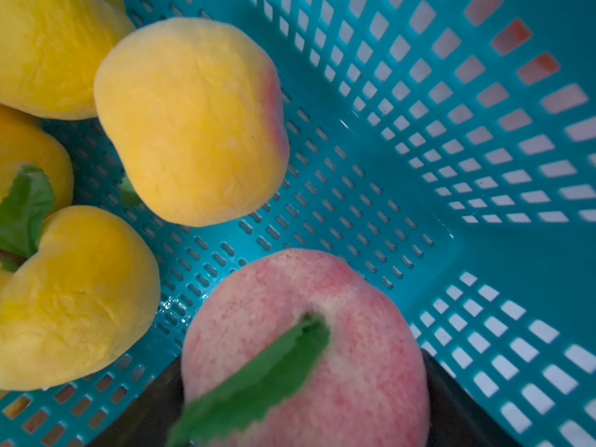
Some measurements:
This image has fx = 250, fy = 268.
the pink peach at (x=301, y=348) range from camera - 0.065 metres.
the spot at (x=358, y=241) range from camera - 0.156 metres.
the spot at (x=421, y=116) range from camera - 0.102 metres.
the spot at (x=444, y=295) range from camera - 0.143 metres.
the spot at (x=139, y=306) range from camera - 0.127 metres.
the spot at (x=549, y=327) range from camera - 0.099 metres.
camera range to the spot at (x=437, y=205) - 0.141 metres.
